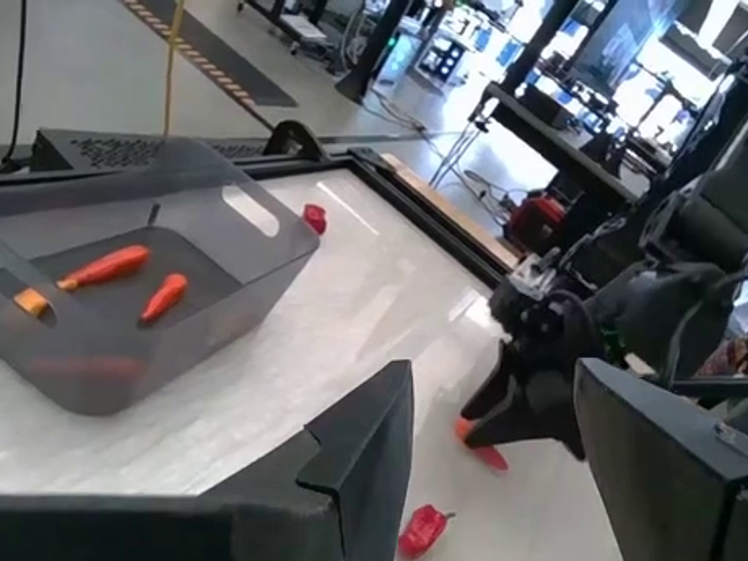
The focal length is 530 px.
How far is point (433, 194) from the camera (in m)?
0.854
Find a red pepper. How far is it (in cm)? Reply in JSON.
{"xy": [428, 521], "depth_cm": 34.1}
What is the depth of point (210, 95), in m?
2.921
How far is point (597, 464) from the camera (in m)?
0.094
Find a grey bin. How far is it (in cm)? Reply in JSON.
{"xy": [230, 220], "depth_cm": 42.7}
